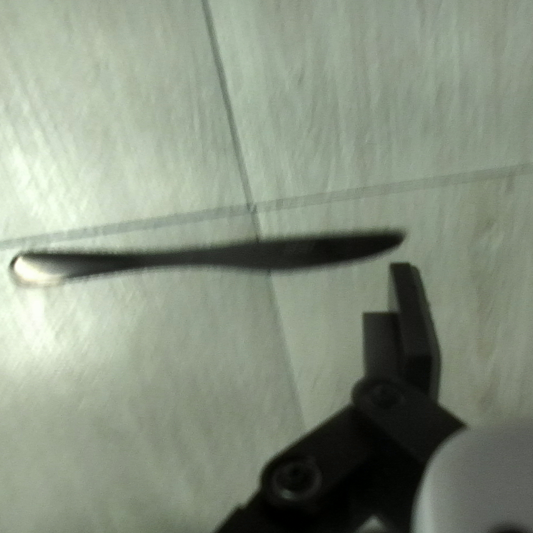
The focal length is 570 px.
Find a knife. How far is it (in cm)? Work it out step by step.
Pixel: (304, 254)
Edge pixels: (9, 270), (395, 247)
Apparent size = sqrt((395 - 9)^2 + (270 - 247)^2) = 387 px
Real size: about 24.2 cm
Distance from the camera = focal length * real size / apparent size = 570 * 24.2 / 387 = 35.6 cm
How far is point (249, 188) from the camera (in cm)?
33.6
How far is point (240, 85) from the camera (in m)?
0.307
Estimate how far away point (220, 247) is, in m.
0.354
